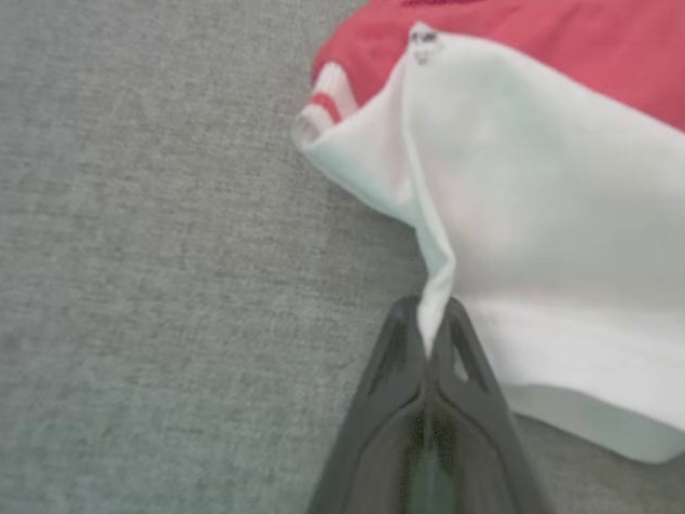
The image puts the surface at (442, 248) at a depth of 4 inches.
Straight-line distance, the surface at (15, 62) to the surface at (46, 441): 3 inches.
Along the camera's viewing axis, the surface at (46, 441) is 4 inches out.
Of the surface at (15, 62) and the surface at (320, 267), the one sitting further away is the surface at (15, 62).
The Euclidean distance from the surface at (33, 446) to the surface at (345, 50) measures 3 inches.
